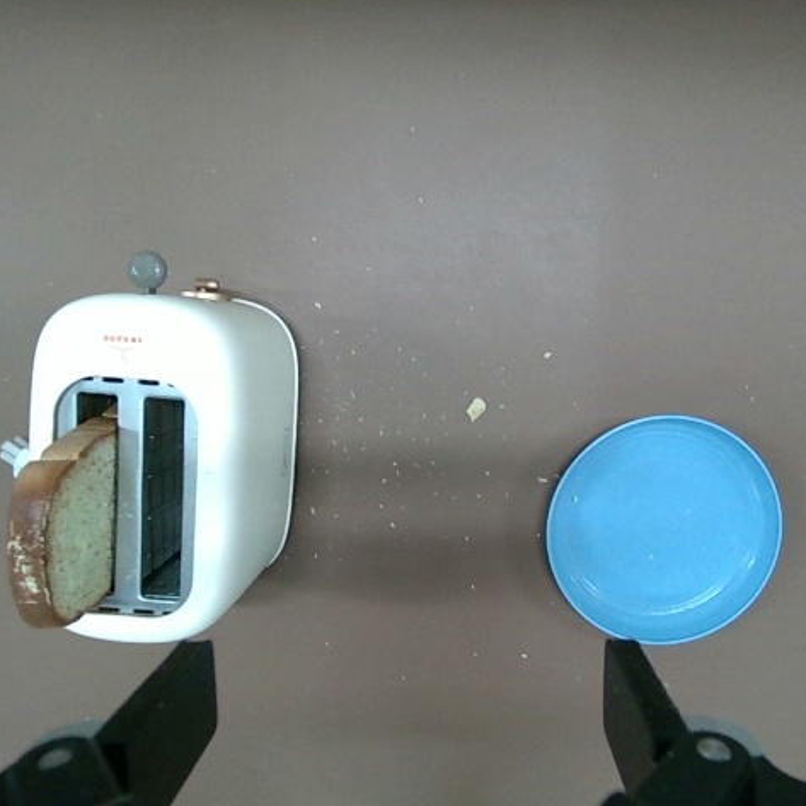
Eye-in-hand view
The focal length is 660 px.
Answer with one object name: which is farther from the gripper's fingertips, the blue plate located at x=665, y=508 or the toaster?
the blue plate
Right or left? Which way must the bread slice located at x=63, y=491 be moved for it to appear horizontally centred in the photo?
right
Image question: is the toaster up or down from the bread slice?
up
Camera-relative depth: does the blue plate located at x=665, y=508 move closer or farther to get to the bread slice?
closer
